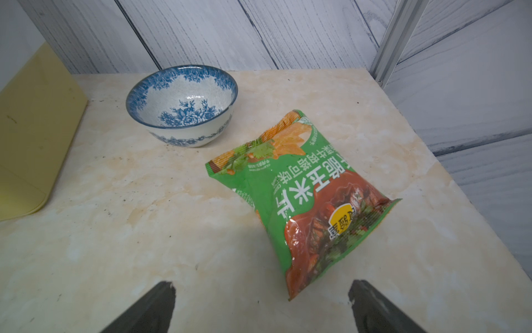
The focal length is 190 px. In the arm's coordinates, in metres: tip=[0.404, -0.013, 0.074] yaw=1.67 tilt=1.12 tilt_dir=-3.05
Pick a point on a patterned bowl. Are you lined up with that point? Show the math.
Patterned bowl: at (181, 101)
Spot straight below the gripper: (262, 298)
Error right in the image ≈ -0.110 m
Error up in the image ≈ 0.207 m
Image right, in the arm's axes = (cos(yaw), sin(yaw)) = (cos(1.67), sin(1.67)) = (-0.099, 0.995)
Image up, in the arm's axes = (-sin(yaw), cos(yaw)) = (-0.995, -0.099)
Move = error right * image right + error up * image up = -0.110 * (-0.099, 0.995) + 0.207 * (-0.995, -0.099) = (-0.195, -0.130) m
Goal = tip + move = (0.404, -0.013) + (-0.195, -0.130) = (0.209, -0.143) m
Length of the move = sqrt((-0.195)^2 + (-0.130)^2) = 0.234 m
Lined up (within 0.02 m)? 0.234 >= 0.02, so no
